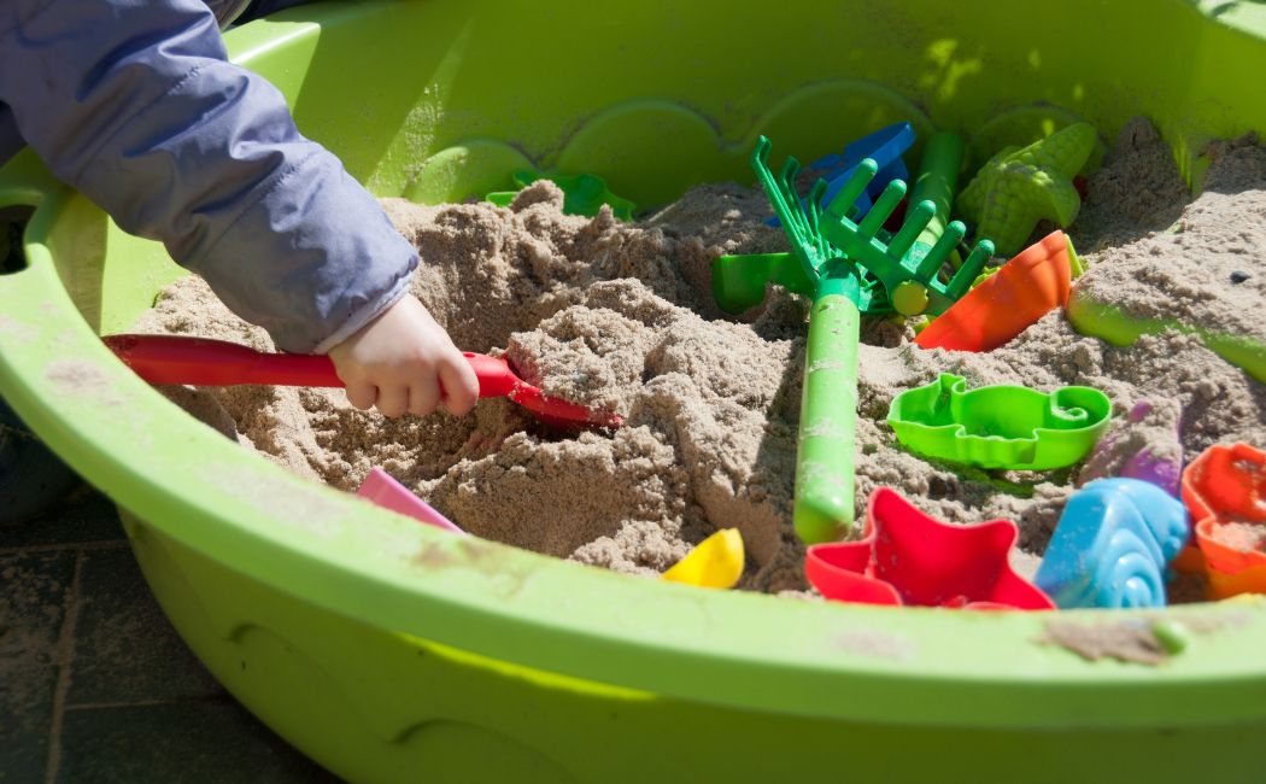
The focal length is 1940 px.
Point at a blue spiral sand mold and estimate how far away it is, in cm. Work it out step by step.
Pixel: (1113, 546)
Opposite edges: (1047, 595), (1176, 499)
Size in the image = sqrt((1176 - 1047)**2 + (595 - 499)**2) = 161 px
True size ~ 6.5 cm
Distance from the camera = focal length * true size / size in the image = 1940 * 6.5 / 161 = 78.3 cm
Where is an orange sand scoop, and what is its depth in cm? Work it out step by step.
Pixel: (1006, 300)
Opposite edges: (925, 347), (1070, 257)
Size in the image = sqrt((1070 - 925)**2 + (347 - 257)**2) = 171 px
True size ~ 8.8 cm
Distance from the camera = focal length * true size / size in the image = 1940 * 8.8 / 171 = 99.8 cm
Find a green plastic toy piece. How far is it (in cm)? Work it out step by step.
Pixel: (820, 352)
Opposite edges: (793, 158), (836, 538)
Size in the image = sqrt((836 - 793)**2 + (538 - 158)**2) = 382 px
True size ~ 18.1 cm
Distance from the camera = focal length * true size / size in the image = 1940 * 18.1 / 382 = 91.9 cm
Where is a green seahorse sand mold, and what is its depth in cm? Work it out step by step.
Pixel: (998, 425)
Opposite edges: (888, 420), (1106, 427)
Size in the image = sqrt((1106 - 888)**2 + (427 - 420)**2) = 218 px
True size ~ 10.1 cm
Distance from the camera = focal length * true size / size in the image = 1940 * 10.1 / 218 = 89.9 cm
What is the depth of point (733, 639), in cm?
66.4
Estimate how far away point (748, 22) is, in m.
1.236
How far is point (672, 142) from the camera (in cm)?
125.4
